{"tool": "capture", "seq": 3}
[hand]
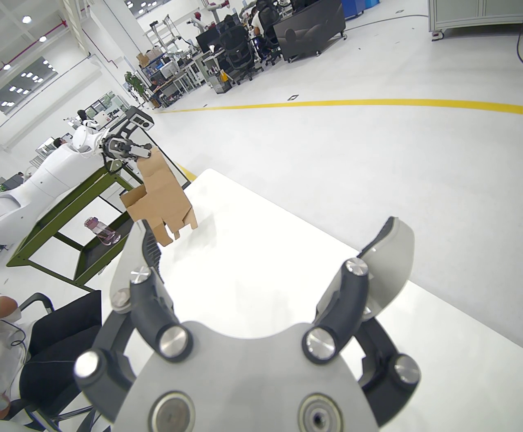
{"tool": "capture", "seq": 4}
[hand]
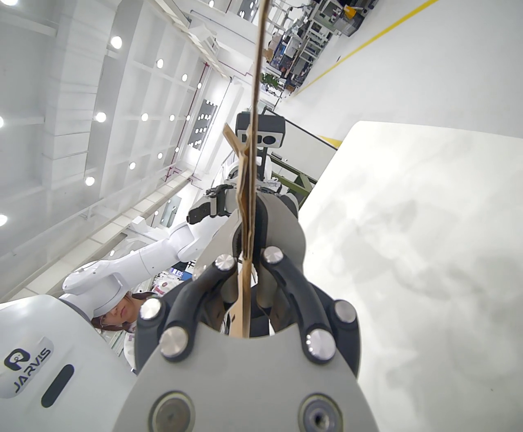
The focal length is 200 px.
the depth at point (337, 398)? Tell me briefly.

0.04 m or so.

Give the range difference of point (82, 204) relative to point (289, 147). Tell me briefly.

Point (82, 204) sits 2.87 m further back.

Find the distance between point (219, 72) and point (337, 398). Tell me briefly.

Straight line: 7.47 m.

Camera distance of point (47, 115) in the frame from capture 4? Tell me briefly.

Maybe 2.97 m.

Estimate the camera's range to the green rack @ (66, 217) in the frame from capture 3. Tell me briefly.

About 0.83 m from the camera.

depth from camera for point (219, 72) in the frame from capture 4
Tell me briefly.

6.08 m or so.

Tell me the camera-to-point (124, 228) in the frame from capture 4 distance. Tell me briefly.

5.27 m or so.

